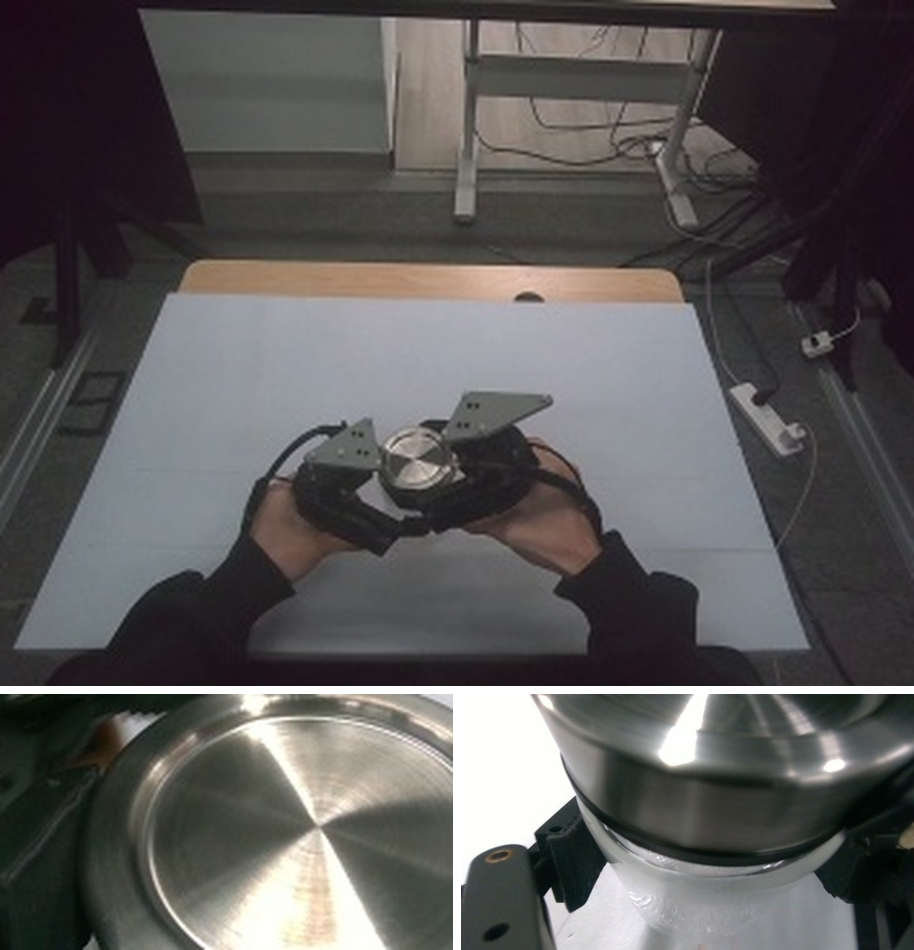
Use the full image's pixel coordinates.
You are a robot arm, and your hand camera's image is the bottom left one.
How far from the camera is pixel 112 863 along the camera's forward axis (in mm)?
77

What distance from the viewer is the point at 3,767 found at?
0.113 metres

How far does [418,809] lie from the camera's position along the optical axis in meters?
0.080

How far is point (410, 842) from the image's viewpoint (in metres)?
0.077

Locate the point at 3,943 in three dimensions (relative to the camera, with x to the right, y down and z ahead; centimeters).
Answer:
(-2.5, 1.3, 6.6)

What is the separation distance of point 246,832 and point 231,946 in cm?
1.7

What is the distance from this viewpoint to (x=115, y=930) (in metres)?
0.072

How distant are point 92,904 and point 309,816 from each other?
1.25 inches

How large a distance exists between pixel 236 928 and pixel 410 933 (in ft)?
0.071

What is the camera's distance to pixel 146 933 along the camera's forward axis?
0.072 m

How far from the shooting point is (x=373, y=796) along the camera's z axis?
8.2 centimetres

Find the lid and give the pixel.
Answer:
[322,844]

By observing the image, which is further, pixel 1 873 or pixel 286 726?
pixel 286 726

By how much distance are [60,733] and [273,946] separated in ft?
0.234

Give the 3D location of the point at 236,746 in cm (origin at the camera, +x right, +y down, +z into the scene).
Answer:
(0.2, -1.2, 8.8)

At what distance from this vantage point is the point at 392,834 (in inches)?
3.08

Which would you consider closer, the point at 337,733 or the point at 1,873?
the point at 1,873
